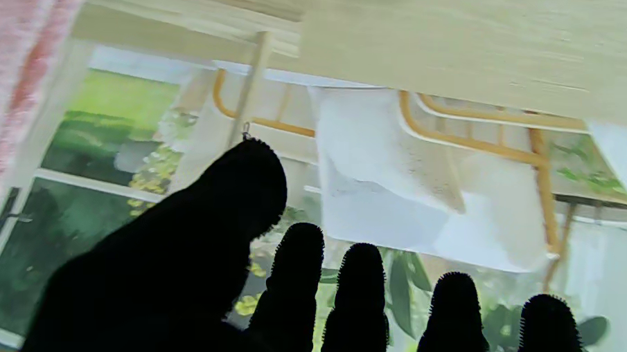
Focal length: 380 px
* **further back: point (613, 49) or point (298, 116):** point (298, 116)
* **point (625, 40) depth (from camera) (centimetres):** 28.2
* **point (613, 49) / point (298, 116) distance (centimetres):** 38.5
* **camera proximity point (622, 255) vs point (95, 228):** point (622, 255)
